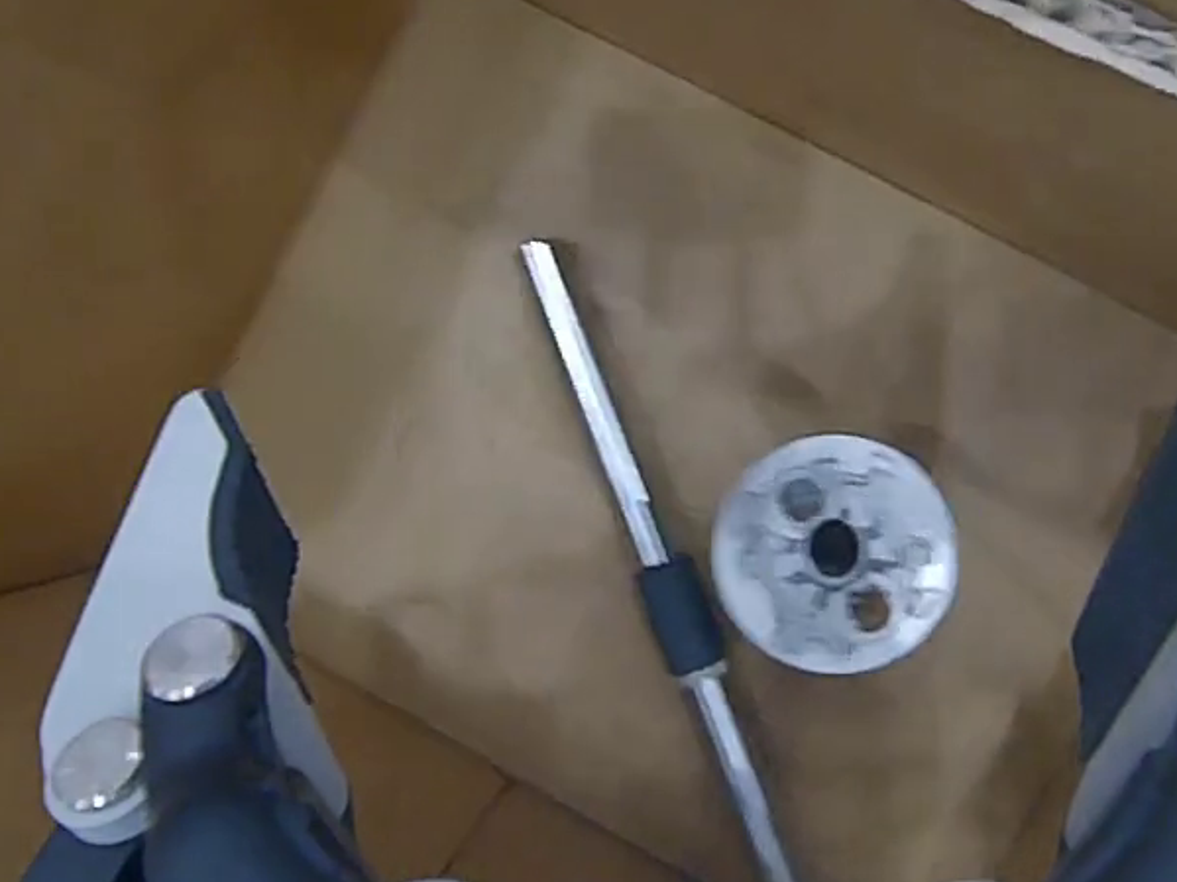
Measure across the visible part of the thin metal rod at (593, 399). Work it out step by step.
Actual size ≈ 10.4 cm
Endpoints: (532, 239), (657, 564)
Size in pixels = √((657 - 532)² + (564 - 239)²) = 348 px
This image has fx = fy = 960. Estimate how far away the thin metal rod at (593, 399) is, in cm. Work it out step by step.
Depth = focal length × actual size / size in pixels = 960 × 10.4 / 348 = 28.7 cm
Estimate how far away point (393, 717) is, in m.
0.304
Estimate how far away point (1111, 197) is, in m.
0.211
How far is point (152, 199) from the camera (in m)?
0.247
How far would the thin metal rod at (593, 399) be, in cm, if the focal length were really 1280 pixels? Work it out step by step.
Depth = focal length × actual size / size in pixels = 1280 × 10.4 / 348 = 38.3 cm
